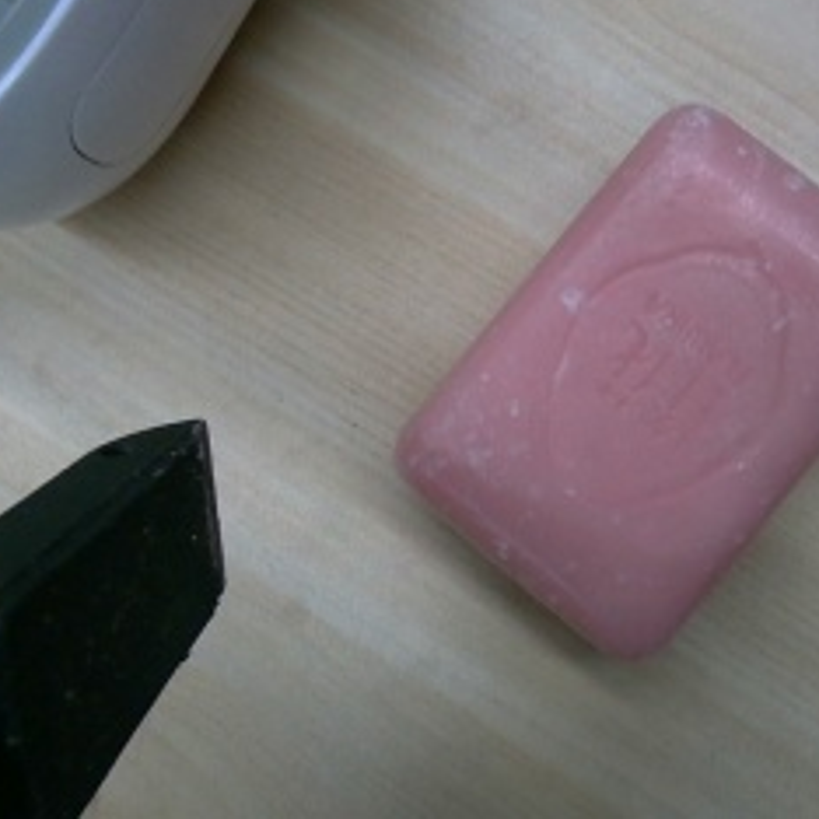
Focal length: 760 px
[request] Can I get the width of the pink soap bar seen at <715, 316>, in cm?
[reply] I'd put it at 5.0 cm.
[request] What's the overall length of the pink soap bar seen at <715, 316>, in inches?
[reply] It's 2.9 in long.
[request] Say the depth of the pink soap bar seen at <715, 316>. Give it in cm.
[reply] Looks like 11.3 cm.
